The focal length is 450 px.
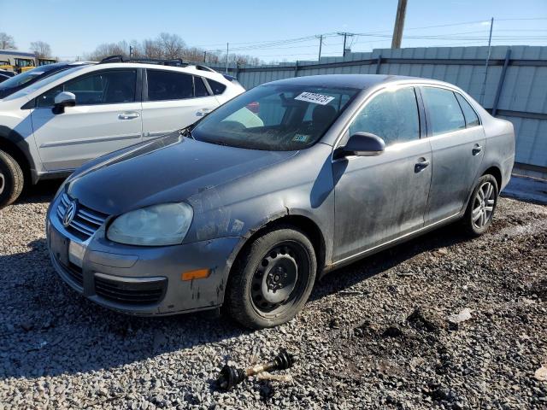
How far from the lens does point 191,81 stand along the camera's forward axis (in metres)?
6.41

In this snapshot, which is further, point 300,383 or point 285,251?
point 285,251

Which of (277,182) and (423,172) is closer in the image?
(277,182)

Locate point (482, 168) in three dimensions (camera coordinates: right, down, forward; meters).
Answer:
(2.12, -0.37, 4.55)

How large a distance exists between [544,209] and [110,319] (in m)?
6.04

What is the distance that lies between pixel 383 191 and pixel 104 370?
225 cm

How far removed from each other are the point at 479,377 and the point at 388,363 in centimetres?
51

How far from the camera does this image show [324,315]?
3.22 metres

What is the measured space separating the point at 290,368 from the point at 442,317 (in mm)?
1329

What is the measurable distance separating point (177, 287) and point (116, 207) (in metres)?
0.59

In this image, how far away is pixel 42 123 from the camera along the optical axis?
516 centimetres

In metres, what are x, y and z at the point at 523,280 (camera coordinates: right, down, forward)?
(2.22, 0.67, 3.98)

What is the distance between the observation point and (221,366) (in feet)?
8.49

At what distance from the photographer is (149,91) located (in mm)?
5969

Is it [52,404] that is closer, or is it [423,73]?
[52,404]

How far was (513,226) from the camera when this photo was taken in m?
5.46

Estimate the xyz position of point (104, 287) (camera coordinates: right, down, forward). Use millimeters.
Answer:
(-990, 484, 2627)

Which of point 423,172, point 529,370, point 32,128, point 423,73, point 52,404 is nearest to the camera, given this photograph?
point 52,404

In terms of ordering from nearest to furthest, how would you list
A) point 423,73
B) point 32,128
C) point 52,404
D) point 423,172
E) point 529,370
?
point 52,404 → point 529,370 → point 423,172 → point 32,128 → point 423,73

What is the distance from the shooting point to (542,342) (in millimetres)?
3016

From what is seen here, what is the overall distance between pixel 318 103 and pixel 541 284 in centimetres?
251

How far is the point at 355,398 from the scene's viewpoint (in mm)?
2404

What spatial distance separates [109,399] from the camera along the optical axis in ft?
7.53
